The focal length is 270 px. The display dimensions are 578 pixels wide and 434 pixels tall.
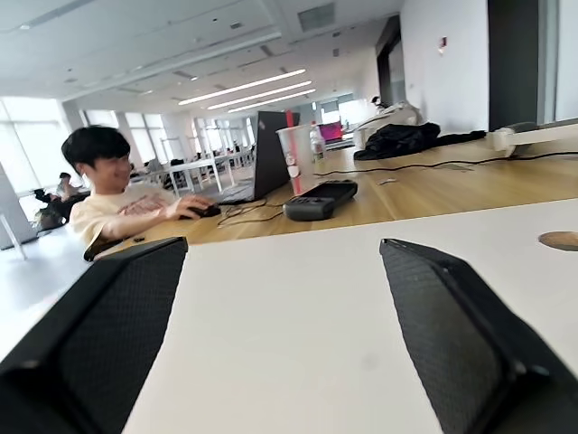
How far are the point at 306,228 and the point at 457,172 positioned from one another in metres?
0.400

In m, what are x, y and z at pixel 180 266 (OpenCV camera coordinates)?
(-0.037, 0.011, 0.091)

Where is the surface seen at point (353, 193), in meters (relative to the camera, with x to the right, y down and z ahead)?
(0.134, -0.080, 0.574)

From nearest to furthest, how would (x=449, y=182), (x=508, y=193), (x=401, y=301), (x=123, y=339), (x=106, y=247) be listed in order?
(x=123, y=339)
(x=401, y=301)
(x=508, y=193)
(x=449, y=182)
(x=106, y=247)

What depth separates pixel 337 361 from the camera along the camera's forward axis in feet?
0.617

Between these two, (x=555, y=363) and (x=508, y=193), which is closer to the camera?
(x=555, y=363)

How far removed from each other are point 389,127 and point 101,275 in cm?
135.2

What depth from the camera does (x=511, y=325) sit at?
0.046m

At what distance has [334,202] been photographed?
500mm

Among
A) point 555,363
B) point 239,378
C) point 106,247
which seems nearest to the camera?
point 555,363

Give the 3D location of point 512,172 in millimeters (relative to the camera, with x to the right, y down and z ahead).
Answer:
(433, -116, 533)

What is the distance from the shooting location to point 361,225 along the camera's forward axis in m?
0.419

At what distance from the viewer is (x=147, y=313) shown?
2.77 inches

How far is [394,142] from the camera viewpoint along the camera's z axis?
45.43 inches

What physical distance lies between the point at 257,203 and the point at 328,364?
56.5 cm

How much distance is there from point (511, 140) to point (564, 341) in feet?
1.893

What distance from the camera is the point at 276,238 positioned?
0.449m

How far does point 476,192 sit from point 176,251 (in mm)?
524

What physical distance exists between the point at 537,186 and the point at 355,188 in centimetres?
29.2

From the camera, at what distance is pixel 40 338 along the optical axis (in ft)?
0.152

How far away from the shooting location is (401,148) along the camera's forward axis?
3.625 ft

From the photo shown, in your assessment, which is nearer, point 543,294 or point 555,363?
point 555,363

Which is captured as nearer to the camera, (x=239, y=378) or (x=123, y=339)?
(x=123, y=339)
